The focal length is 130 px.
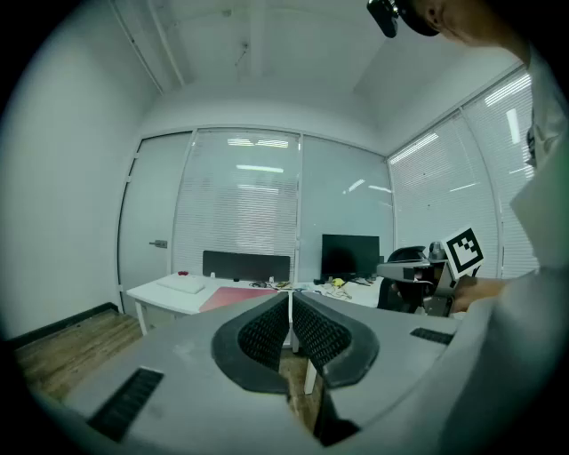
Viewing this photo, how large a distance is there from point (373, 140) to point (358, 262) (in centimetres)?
171.7

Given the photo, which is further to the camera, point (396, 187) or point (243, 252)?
point (396, 187)

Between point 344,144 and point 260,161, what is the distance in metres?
1.043

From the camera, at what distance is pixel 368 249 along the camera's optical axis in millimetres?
1149

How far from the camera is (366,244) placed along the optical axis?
3.788 feet

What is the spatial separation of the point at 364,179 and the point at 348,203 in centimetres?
42.3

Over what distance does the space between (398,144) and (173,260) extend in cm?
291.9

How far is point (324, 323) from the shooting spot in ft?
0.223

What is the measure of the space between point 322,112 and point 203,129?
1.502m

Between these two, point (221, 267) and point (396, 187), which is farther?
point (396, 187)

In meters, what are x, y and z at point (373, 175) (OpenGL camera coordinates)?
(1.093, 0.650, -1.454)

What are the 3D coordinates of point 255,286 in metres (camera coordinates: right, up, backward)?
(-0.247, -0.474, -1.005)

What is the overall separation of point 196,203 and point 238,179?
466 mm

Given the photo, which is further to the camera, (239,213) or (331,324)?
(239,213)

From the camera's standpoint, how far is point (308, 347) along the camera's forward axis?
0.077 meters

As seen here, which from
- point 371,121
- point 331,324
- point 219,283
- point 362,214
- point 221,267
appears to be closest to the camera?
point 331,324

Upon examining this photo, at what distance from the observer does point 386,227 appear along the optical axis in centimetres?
141.1

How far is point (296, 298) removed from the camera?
0.322 feet

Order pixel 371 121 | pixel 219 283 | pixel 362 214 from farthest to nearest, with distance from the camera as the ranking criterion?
pixel 371 121 → pixel 362 214 → pixel 219 283

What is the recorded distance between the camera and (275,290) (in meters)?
0.971

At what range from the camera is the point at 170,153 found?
1118 mm

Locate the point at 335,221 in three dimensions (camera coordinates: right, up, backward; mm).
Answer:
(497, 56, -1317)

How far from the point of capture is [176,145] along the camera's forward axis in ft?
3.724
